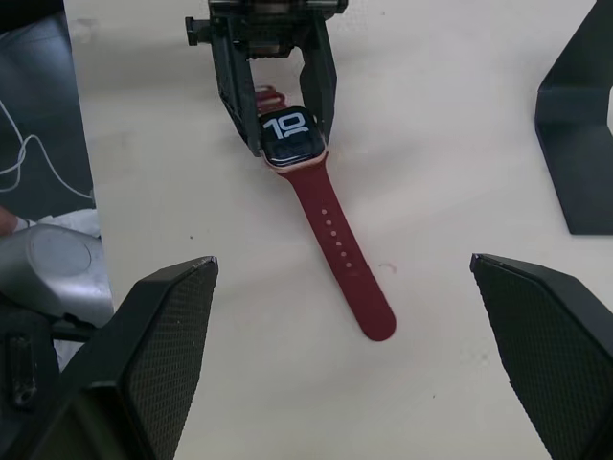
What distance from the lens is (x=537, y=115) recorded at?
0.265 m

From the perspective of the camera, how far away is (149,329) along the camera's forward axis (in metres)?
0.064

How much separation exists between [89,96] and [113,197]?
10.3cm

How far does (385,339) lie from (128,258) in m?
0.151

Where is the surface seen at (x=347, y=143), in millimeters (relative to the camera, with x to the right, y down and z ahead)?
(28, -56, 258)

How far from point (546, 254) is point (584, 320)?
0.181 metres

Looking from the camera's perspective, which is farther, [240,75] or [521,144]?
[521,144]

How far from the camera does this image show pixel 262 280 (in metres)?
0.208

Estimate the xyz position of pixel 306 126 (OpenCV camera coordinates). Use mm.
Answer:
(0, -52, 197)

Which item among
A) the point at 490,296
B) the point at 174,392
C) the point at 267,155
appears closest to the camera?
the point at 174,392

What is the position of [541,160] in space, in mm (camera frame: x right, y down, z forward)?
(162, -44, 255)

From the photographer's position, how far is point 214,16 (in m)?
0.190

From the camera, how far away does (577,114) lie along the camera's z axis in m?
0.261

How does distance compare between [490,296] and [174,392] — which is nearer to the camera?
[174,392]

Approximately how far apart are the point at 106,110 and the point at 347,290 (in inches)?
8.68

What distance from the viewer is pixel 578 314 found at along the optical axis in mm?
65

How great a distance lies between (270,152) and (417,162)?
110mm

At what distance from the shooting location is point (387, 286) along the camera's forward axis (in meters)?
0.207

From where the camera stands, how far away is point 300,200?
212 millimetres

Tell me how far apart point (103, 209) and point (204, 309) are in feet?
0.570

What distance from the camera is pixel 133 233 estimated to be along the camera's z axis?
22.4 cm

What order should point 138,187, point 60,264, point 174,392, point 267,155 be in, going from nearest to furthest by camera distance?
point 174,392, point 267,155, point 138,187, point 60,264
